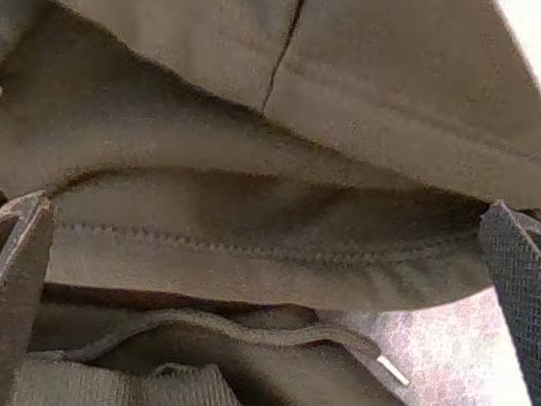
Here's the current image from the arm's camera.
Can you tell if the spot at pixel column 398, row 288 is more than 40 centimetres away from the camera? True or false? False
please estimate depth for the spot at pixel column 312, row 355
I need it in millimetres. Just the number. 216
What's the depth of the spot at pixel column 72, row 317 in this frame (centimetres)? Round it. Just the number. 22
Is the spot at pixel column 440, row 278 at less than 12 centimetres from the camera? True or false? False
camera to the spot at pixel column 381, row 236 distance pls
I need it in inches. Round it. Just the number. 8
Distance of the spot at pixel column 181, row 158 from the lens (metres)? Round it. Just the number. 0.19
